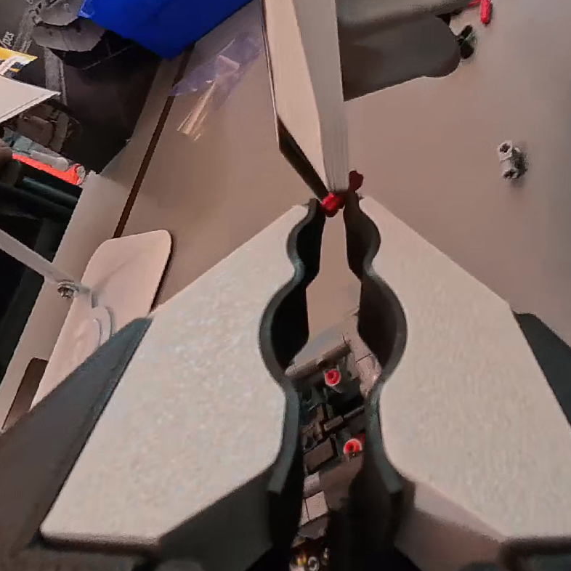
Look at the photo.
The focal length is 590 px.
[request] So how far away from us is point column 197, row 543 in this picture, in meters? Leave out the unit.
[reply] 0.067
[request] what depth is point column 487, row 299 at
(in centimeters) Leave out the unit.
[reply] 9.6
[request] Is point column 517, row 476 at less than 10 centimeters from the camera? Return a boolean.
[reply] true
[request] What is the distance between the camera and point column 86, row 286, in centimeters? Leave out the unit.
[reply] 58.5
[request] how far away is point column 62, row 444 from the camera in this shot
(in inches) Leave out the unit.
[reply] 3.0
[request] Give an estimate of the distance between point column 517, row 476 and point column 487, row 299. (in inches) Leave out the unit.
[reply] 1.4
